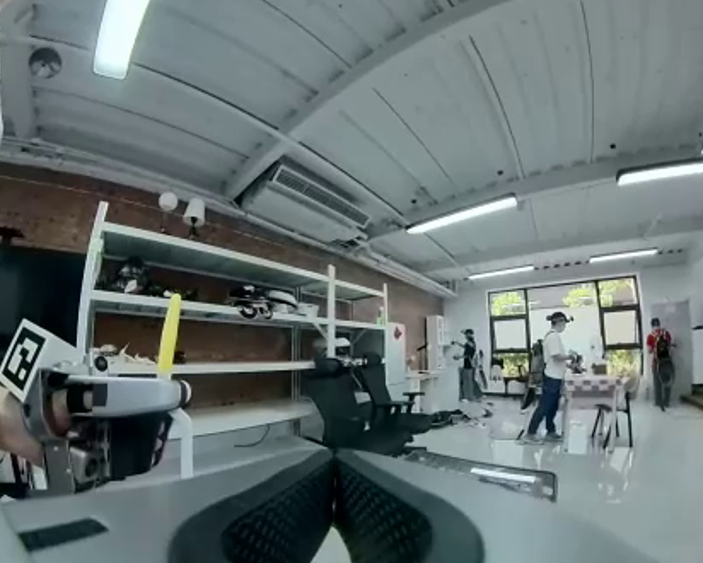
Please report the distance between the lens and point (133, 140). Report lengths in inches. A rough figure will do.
70 in

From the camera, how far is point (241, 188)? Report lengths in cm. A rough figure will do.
244 cm

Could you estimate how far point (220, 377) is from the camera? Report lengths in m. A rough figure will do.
2.17 m

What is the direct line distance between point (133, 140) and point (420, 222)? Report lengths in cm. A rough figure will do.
299 cm

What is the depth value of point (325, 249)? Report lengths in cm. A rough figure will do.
363 cm

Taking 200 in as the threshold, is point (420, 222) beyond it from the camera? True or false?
false

